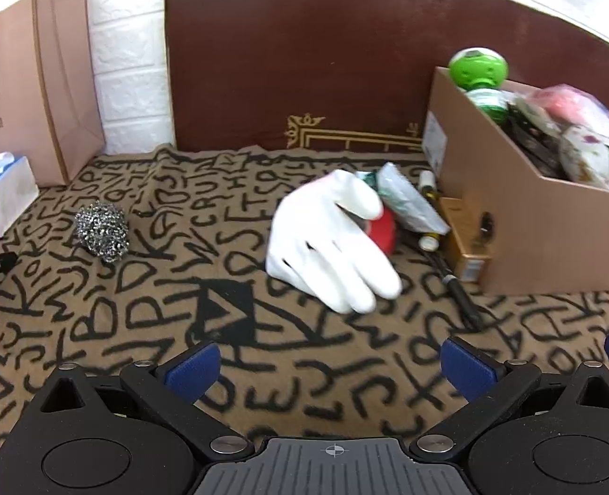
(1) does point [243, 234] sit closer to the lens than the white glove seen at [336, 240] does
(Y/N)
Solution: N
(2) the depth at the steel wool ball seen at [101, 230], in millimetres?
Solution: 258 mm
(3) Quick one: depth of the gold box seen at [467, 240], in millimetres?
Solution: 269 mm
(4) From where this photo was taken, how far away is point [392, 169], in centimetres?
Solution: 25.3 cm
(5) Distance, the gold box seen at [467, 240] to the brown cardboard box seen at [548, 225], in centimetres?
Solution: 7.4 cm
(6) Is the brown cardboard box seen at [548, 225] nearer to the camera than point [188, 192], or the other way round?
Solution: The brown cardboard box seen at [548, 225]
